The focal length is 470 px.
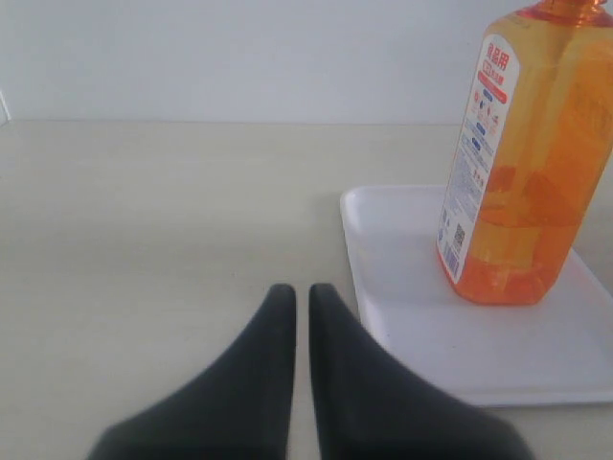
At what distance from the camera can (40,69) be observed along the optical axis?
63.2 centimetres

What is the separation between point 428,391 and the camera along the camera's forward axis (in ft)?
0.24

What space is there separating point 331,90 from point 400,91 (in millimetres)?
94

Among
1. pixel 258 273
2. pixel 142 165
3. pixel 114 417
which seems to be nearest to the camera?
pixel 114 417

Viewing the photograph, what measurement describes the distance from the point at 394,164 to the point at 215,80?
26.7cm

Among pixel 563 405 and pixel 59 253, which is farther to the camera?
pixel 59 253

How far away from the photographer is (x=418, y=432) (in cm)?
6.2

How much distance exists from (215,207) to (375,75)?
296mm

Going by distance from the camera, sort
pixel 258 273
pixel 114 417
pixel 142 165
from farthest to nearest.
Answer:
pixel 142 165
pixel 258 273
pixel 114 417

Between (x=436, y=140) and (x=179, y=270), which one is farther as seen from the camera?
(x=436, y=140)

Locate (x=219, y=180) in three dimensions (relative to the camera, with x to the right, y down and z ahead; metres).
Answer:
(-0.096, -0.032, 0.535)

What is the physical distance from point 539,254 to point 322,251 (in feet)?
0.57

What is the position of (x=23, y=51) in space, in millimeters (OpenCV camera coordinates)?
(-365, -204, 619)

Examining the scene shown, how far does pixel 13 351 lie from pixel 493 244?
34.6 centimetres

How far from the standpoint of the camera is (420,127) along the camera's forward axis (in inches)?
26.26

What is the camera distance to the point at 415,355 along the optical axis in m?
0.33

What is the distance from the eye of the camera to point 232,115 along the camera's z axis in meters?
0.67

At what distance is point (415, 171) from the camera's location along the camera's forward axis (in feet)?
1.83

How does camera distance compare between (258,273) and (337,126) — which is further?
(337,126)

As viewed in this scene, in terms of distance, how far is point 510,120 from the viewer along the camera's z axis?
0.30 metres

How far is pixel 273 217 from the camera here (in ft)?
1.55

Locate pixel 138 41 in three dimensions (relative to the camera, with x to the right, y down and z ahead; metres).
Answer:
(-0.214, -0.215, 0.611)

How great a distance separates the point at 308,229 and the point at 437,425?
39.1 cm
